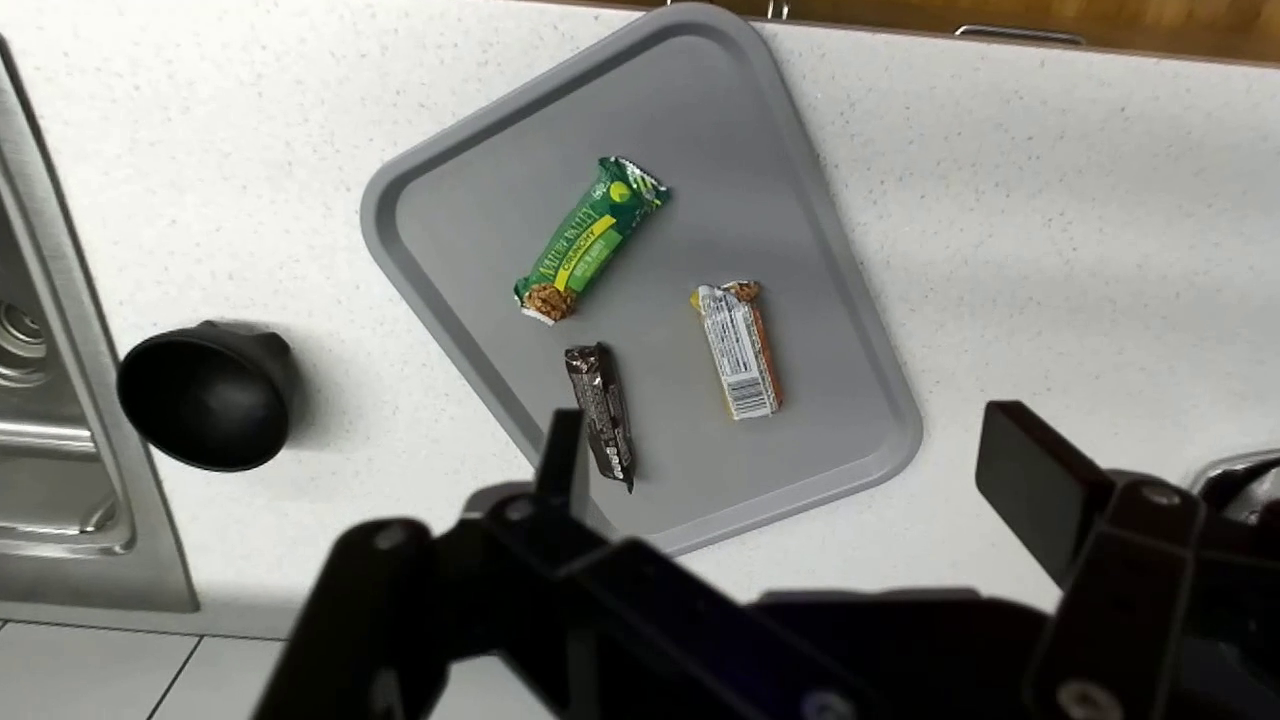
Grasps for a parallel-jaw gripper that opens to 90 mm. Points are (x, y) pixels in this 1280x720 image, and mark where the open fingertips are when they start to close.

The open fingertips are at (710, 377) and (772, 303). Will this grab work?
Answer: Yes

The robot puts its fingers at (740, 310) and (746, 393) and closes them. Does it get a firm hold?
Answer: No

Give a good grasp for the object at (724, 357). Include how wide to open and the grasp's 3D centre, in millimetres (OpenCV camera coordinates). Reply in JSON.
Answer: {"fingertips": [[702, 352], [779, 336]], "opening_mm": 60, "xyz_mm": [72, -5, 559]}

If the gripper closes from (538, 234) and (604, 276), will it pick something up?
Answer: Yes

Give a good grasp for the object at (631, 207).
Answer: [[547, 214], [619, 262]]

